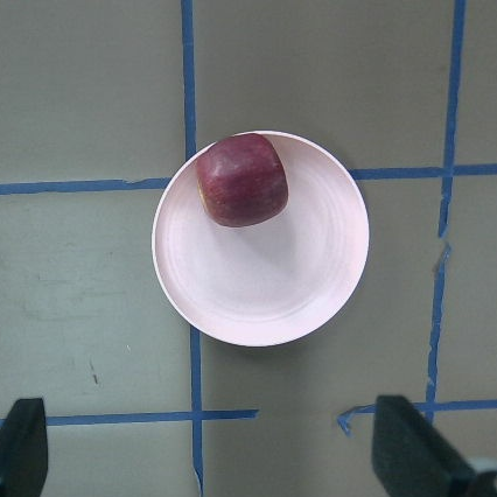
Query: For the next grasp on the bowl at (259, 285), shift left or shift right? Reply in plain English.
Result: From the hand's current position, the bowl at (259, 285) is to the right.
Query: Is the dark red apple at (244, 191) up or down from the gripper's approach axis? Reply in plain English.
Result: To aim directly at the dark red apple at (244, 191), the end effector must shift, in its own frame, up.
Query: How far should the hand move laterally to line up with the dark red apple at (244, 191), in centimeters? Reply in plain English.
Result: Measured left/right from the fingertips, the dark red apple at (244, 191) sits 4.2 cm to the right.
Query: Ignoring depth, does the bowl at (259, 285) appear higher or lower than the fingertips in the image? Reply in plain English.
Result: The bowl at (259, 285) is higher in the image.
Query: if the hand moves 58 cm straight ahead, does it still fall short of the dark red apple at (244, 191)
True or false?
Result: False
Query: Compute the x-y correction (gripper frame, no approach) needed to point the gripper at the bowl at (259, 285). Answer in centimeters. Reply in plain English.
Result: To line the gripper up with the bowl at (259, 285) in its own frame, it should move 6.7 cm to the right and 4.5 cm down.
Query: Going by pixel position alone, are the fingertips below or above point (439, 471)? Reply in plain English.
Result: The fingertips appear above point (439, 471) in the photo.
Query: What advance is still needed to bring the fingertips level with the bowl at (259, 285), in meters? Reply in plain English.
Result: Measured along the approach axis, the fingertips are short of the bowl at (259, 285) by 0.369 m.
